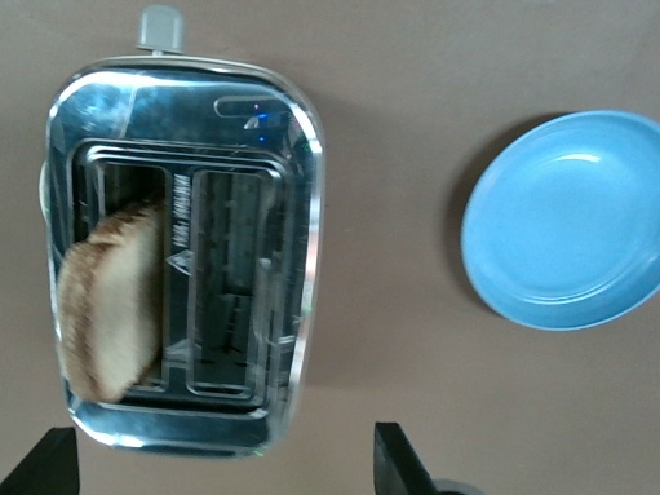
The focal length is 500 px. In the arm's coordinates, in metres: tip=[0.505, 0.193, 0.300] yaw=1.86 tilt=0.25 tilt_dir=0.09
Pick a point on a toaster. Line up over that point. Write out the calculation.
Toaster: at (186, 242)
Spot straight below the gripper: (253, 279)
Offset right in the picture ~ -0.036 m
Offset up in the picture ~ 0.024 m
Picture right, in the arm's axes = (cos(yaw), sin(yaw)) = (cos(1.86), sin(1.86)) = (-0.285, 0.958)
Picture up, in the arm's axes = (-sin(yaw), cos(yaw)) = (-0.958, -0.285)
Move = offset right * picture right + offset up * picture up = -0.036 * (-0.285, 0.958) + 0.024 * (-0.958, -0.285) = (-0.013, -0.041) m
New position = tip + move = (0.505, 0.193) + (-0.013, -0.041) = (0.492, 0.152) m
Distance to move = sqrt((-0.013)**2 + (-0.041)**2) = 0.043 m
Lined up before moving (within 0.02 m)? 0.043 >= 0.02, so no
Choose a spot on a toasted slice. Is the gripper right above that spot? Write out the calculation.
Toasted slice: at (110, 305)
Spot straight below the gripper: (253, 279)
Offset right in the picture ~ -0.072 m
Offset up in the picture ~ 0.000 m
Picture right, in the arm's axes = (cos(yaw), sin(yaw)) = (cos(1.86), sin(1.86)) = (-0.285, 0.958)
Picture up, in the arm's axes = (-sin(yaw), cos(yaw)) = (-0.958, -0.285)
Move = offset right * picture right + offset up * picture up = -0.072 * (-0.285, 0.958) + 0.000 * (-0.958, -0.285) = (0.021, -0.069) m
New position = tip + move = (0.505, 0.193) + (0.021, -0.069) = (0.526, 0.124) m
Distance to move = sqrt(0.021**2 + (-0.069)**2) = 0.072 m
Lined up (within 0.02 m)? 0.072 >= 0.02, so no
